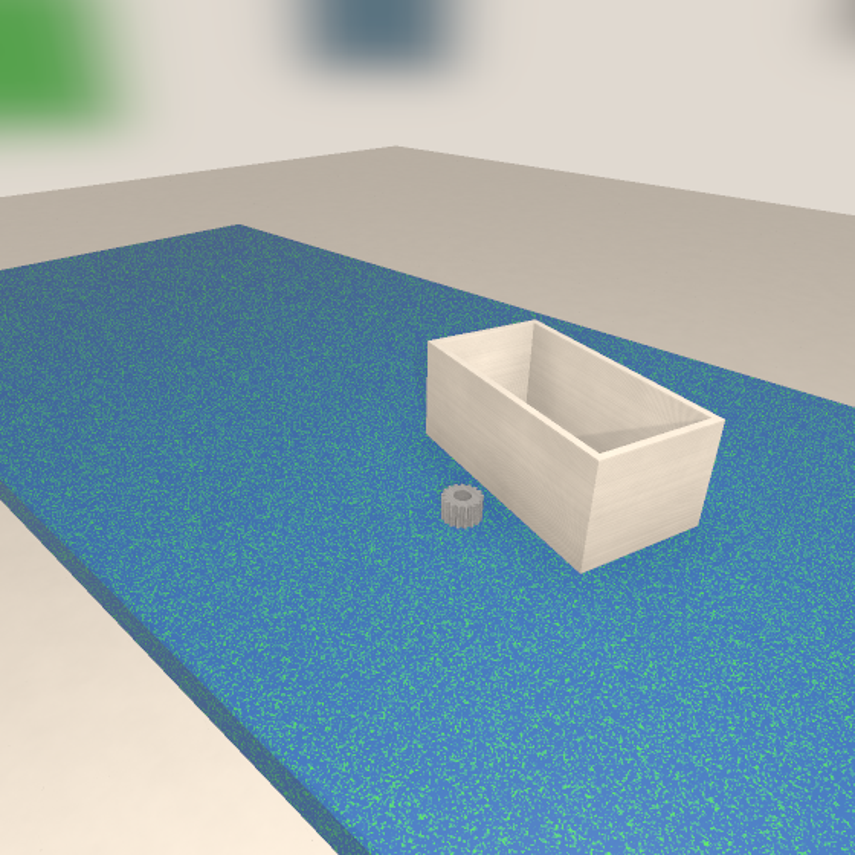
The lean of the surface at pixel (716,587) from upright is 90 deg.
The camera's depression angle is 29 deg.
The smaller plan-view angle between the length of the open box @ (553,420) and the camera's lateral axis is 61 deg.
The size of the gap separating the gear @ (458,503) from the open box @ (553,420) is 1.8 cm.
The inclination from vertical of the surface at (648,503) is 0 deg.
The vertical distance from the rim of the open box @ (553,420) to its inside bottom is 7.3 cm.
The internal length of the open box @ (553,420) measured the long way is 17.4 cm.
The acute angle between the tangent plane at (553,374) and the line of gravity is 0 deg.
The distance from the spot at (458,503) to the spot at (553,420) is 14.8 cm.
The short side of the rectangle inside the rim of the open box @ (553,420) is 8.7 cm.
